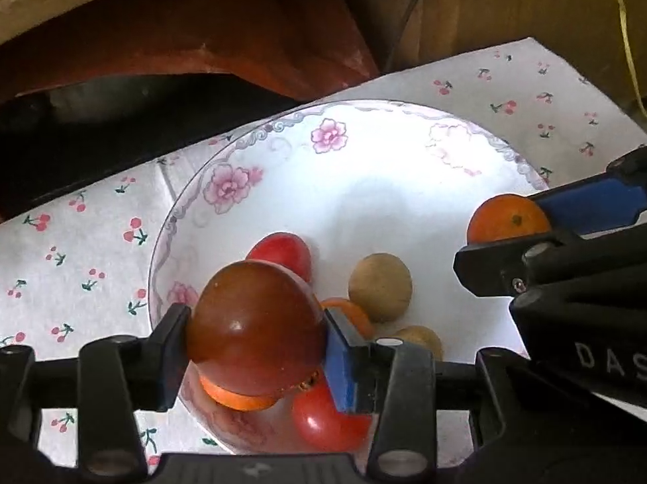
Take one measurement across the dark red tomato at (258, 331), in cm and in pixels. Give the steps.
True size ~ 3.9 cm
Edge pixels: (234, 392), (285, 268)
Size in pixels = sqrt((285 - 234)**2 + (392 - 268)**2) = 134 px
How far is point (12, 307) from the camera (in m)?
0.244
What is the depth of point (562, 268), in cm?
9.7
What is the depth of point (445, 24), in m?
0.318
